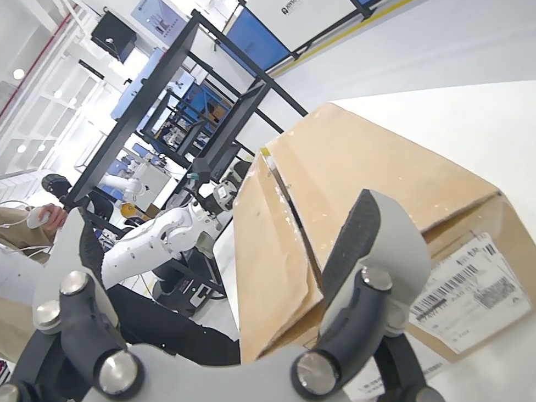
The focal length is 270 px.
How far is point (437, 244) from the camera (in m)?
0.18
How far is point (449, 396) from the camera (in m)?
0.23
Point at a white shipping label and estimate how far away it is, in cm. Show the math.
Location: (468, 291)
Endpoints: (420, 330), (511, 268)
Size in pixels = √((511 - 420)² + (330 - 268)²) = 110 px
Real size ≈ 8.8 cm
Depth = focal length · real size / size in pixels = 270 · 8.8 / 110 = 21.6 cm
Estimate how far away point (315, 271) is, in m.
0.25
